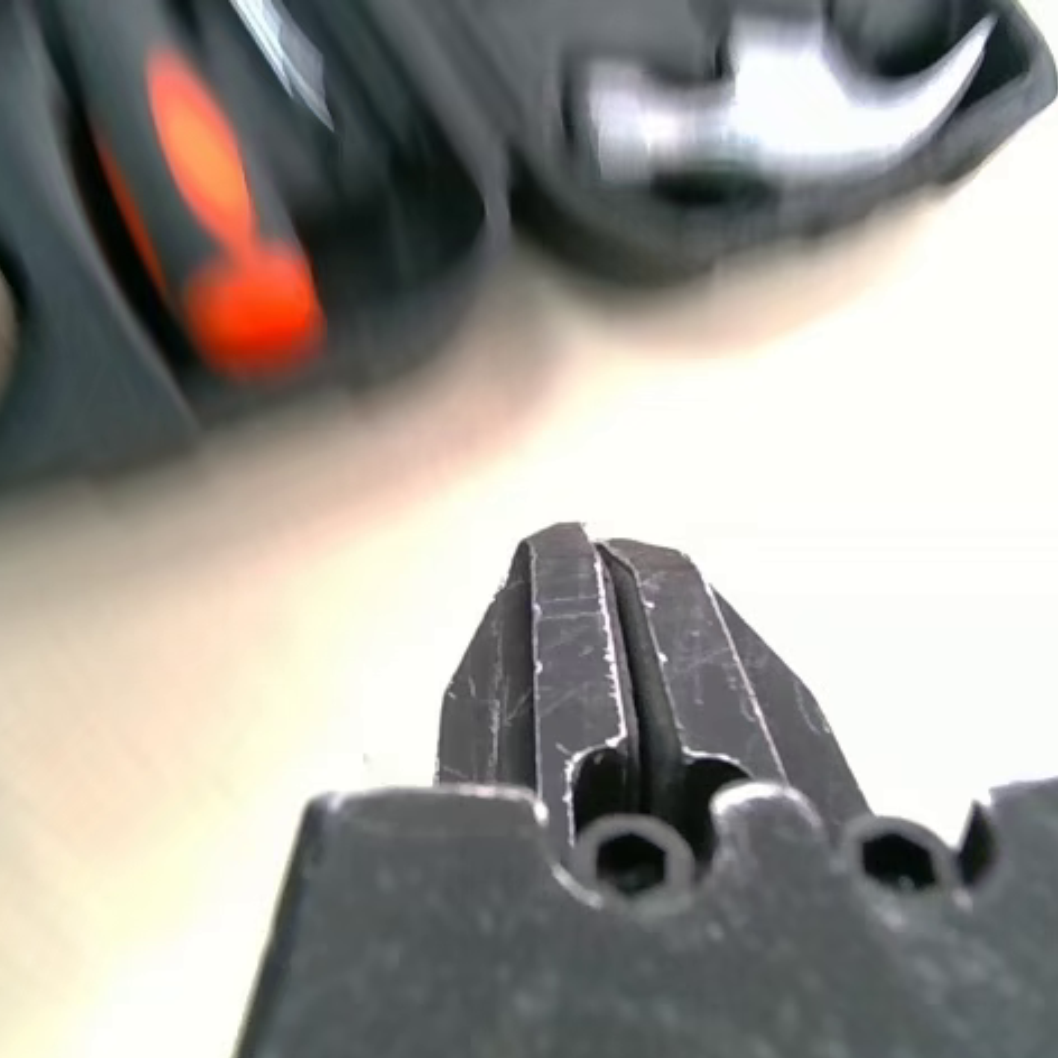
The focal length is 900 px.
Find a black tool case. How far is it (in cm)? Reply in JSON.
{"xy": [456, 146], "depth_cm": 16.0}
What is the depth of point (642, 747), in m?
0.066
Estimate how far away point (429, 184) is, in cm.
16.5
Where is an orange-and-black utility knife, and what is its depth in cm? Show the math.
Pixel: (211, 229)
Opposite edges: (122, 213), (242, 148)
Size in pixels = √((242 − 122)² + (213 − 148)²) = 136 px
Actual size ≈ 2.3 cm
Distance = focal length × actual size ÷ size in pixels = 900 × 2.3 ÷ 136 = 15.2 cm
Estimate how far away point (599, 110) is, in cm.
17.8
